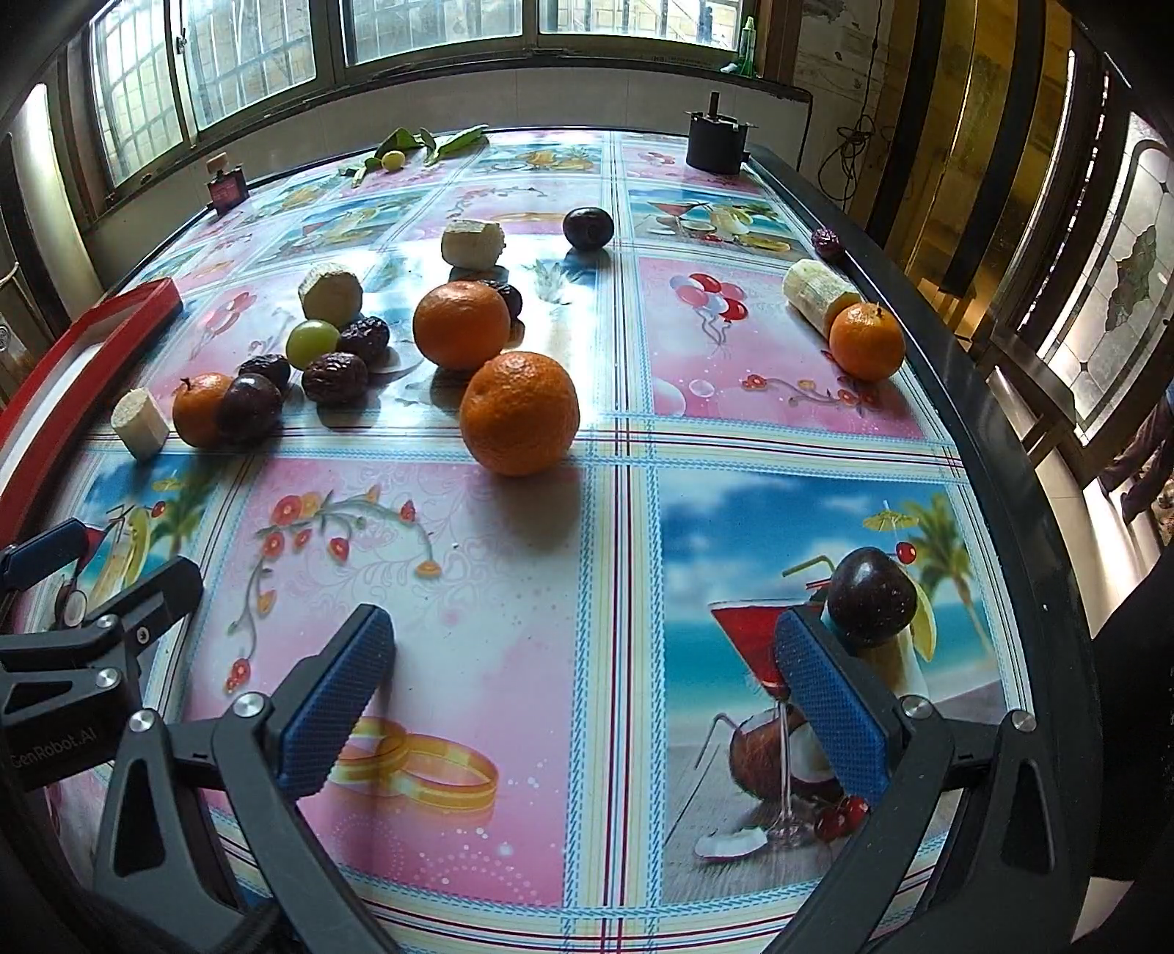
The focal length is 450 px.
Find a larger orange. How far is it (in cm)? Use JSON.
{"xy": [519, 409], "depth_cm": 11.9}
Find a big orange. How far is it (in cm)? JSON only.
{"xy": [866, 339], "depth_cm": 15.8}
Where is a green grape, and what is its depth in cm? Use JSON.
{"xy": [312, 339], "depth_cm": 16.1}
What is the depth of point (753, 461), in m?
0.15
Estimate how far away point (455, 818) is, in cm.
8.2
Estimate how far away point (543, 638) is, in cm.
11.2
